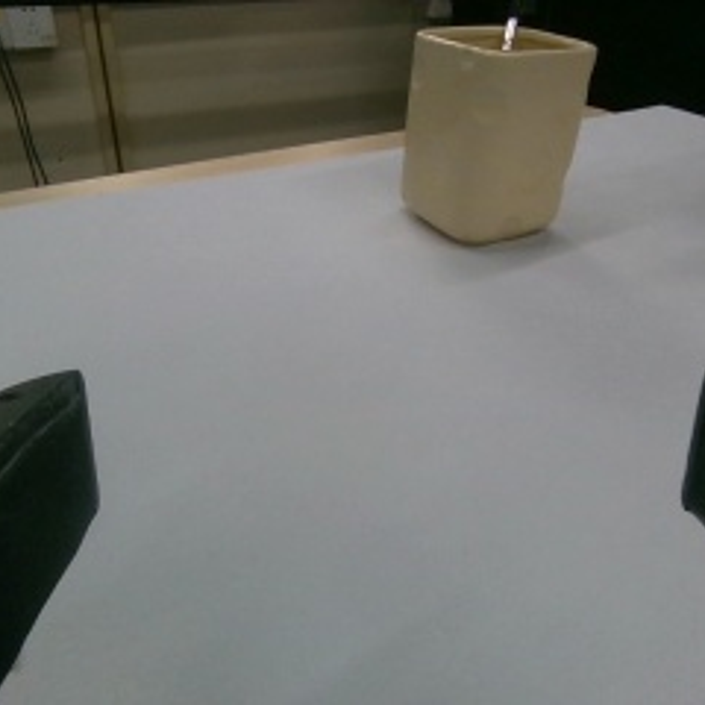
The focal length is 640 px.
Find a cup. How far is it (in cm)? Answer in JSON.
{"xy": [497, 101], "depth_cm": 32.8}
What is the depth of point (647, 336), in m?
0.310
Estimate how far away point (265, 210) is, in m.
0.422
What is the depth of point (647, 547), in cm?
20.6
